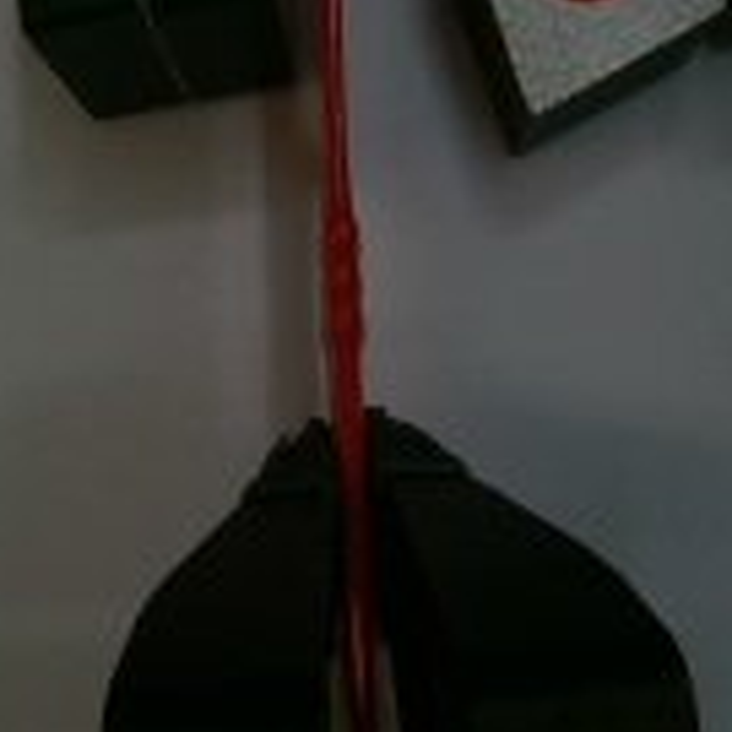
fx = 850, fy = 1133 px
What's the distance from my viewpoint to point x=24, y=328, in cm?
16.2 cm
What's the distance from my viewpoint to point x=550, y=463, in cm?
15.4 cm
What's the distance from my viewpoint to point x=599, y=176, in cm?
15.9 cm
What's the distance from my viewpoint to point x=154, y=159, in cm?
16.3 cm
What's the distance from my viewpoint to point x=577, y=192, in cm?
15.9 cm
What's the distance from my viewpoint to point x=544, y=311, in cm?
15.6 cm
